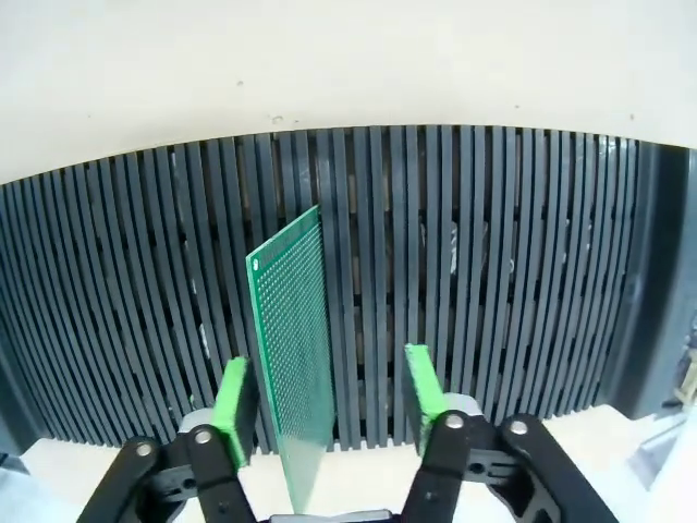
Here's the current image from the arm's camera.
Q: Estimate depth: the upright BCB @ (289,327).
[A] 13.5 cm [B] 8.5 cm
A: [A]
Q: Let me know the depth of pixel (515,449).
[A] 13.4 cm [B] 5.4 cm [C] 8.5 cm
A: [C]
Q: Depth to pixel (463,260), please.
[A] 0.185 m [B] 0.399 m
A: [A]
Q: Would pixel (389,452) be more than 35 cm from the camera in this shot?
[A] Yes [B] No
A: [B]
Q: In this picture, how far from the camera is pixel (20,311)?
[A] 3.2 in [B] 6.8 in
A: [B]
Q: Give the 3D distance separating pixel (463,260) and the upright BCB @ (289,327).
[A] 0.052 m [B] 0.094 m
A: [B]
